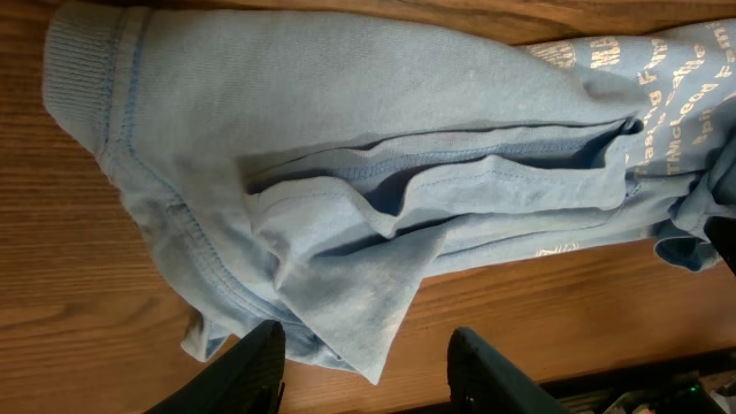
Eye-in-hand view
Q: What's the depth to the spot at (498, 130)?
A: 16.5 centimeters.
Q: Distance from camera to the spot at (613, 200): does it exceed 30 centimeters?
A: No.
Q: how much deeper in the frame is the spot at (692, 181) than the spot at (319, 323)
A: 5.9 centimeters.
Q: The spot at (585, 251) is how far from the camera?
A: 27.8 centimeters.
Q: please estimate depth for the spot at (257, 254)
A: 16.6 centimeters.
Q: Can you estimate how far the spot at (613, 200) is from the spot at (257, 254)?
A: 18.8 centimeters.
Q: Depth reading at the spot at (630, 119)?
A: 17.5 centimeters.
